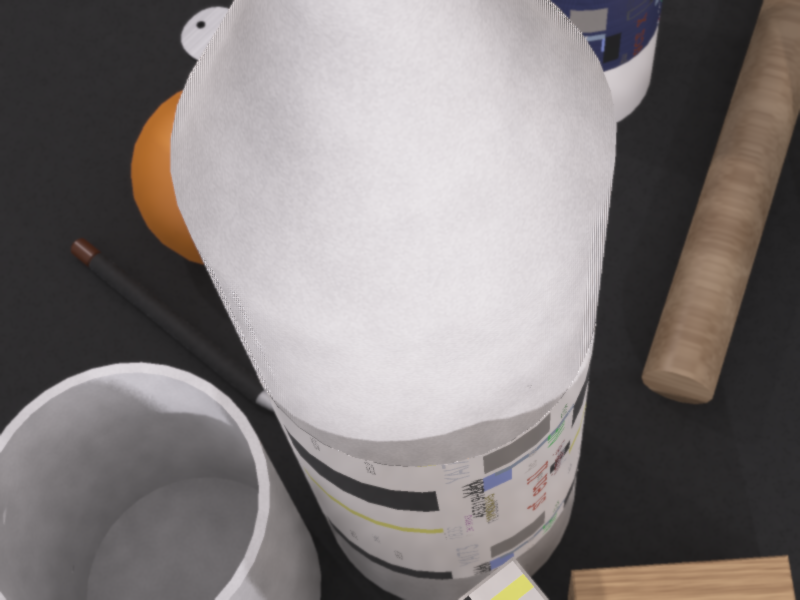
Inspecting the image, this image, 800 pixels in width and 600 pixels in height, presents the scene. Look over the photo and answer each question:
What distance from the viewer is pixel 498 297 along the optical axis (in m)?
0.250

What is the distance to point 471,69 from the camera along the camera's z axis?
225 mm

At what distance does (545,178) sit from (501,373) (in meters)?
0.052

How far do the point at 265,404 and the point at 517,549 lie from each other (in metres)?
0.119

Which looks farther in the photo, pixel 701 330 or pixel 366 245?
pixel 701 330

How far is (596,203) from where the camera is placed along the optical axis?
0.845ft

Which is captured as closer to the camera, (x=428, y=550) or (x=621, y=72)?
(x=428, y=550)

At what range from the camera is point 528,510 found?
0.387 meters

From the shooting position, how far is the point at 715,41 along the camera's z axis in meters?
0.547

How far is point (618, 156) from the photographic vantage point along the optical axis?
0.528 metres

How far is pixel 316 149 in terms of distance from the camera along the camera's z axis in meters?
0.229

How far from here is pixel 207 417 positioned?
416 millimetres

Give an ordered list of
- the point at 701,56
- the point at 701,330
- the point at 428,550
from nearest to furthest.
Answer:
the point at 428,550, the point at 701,330, the point at 701,56

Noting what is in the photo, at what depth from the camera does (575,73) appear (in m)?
0.253

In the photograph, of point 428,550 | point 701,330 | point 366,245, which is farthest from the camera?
point 701,330

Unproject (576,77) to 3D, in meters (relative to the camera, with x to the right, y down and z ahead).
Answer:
(0.033, -0.041, 0.253)

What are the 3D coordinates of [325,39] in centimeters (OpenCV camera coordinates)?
(-1.2, -4.1, 21.6)

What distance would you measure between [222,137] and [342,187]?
2.7cm

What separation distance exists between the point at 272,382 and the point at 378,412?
3.2cm

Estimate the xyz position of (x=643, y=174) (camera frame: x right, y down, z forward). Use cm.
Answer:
(9.3, -4.8, 52.4)

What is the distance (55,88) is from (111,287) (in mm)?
97

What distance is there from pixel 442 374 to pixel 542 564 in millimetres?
212
